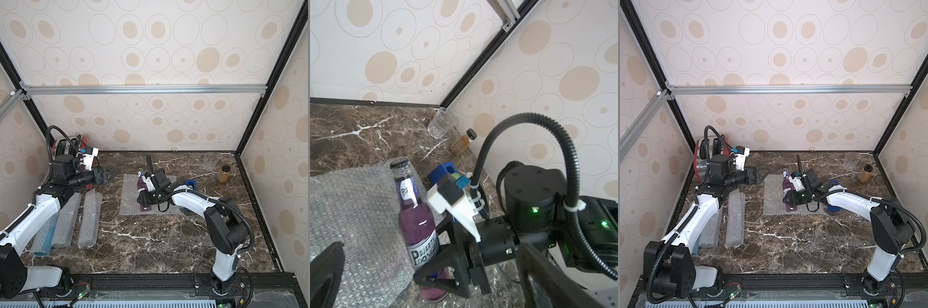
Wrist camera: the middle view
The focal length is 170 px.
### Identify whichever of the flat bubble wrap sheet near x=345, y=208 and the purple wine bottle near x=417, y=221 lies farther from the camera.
the flat bubble wrap sheet

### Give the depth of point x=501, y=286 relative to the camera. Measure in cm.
around 49.9 centimetres

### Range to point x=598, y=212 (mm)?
around 256 millimetres

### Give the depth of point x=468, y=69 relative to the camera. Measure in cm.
around 81.5 centimetres

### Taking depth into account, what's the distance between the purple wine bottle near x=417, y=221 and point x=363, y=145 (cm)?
around 28.7 centimetres

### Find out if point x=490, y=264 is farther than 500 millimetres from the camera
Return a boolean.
false

